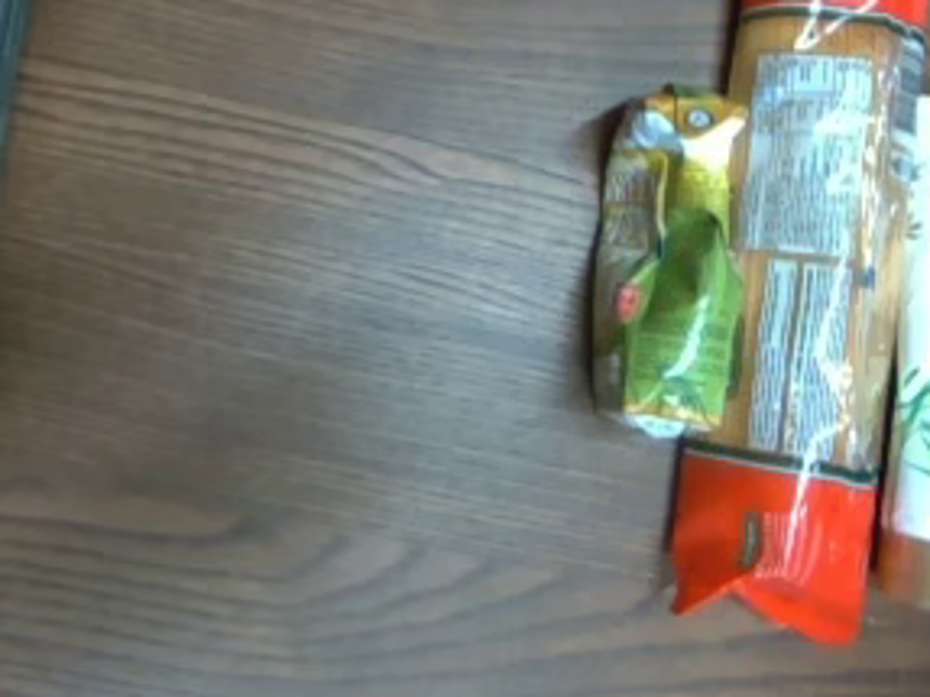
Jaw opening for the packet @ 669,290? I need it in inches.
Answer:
Roughly 2.1 in.
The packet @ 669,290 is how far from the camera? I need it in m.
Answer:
Looks like 0.391 m.
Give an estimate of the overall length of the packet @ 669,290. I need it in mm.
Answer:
Roughly 128 mm.
